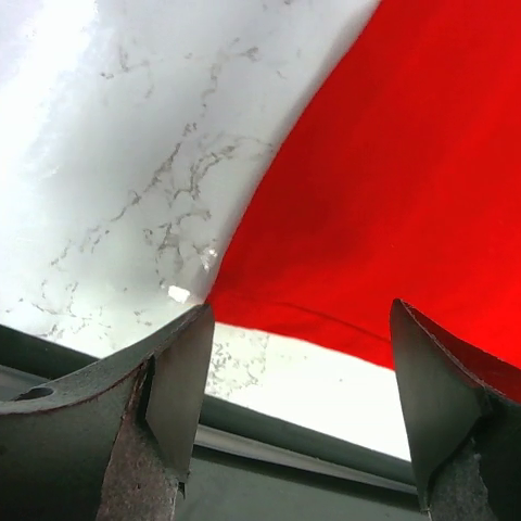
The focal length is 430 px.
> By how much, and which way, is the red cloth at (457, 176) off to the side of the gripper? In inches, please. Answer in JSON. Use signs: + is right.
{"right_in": 2.4}
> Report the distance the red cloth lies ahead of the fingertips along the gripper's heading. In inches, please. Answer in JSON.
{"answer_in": 1.8}
